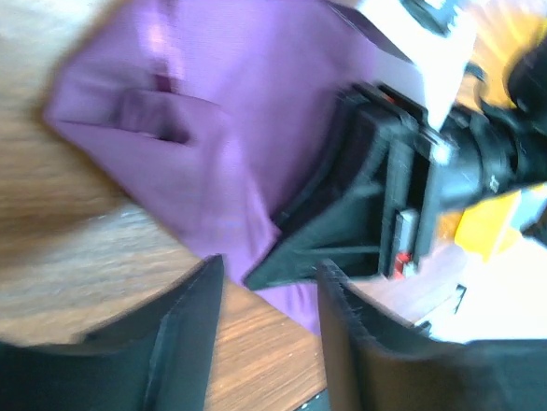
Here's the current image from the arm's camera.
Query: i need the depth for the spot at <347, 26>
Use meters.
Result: 0.208
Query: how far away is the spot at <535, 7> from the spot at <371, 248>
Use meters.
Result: 0.455
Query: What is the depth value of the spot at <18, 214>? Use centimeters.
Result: 13.6
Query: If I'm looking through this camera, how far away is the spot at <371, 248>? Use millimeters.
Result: 204
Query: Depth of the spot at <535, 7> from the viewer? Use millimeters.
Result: 440
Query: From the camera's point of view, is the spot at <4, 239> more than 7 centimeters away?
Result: yes
